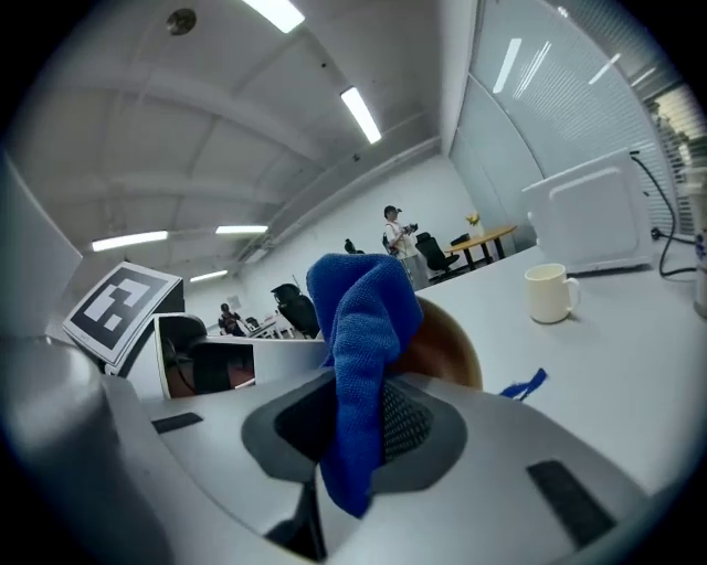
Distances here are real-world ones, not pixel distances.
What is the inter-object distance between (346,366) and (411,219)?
3.73 m

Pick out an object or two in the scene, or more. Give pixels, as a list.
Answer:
- bowl [444, 344]

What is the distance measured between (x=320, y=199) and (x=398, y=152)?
6.525 feet

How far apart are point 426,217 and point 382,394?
12.164ft

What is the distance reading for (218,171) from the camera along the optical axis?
2.15 metres

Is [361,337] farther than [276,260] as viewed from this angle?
No

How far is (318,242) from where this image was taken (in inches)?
170.00

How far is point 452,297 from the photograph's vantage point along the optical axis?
0.56m

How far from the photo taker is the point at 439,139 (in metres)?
2.53

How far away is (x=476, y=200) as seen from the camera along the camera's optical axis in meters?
2.51

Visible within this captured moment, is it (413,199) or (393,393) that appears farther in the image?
(413,199)

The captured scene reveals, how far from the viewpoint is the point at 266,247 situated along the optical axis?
15.603 feet

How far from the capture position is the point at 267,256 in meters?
5.16

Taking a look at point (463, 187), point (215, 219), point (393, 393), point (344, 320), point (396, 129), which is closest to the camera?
point (393, 393)

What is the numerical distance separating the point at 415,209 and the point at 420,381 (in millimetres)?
3772

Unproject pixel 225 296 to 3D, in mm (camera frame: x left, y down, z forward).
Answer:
(4659, 436, 5028)

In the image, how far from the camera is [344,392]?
0.262 feet

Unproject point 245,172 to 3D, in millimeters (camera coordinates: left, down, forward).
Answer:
(2169, -2159, 2538)
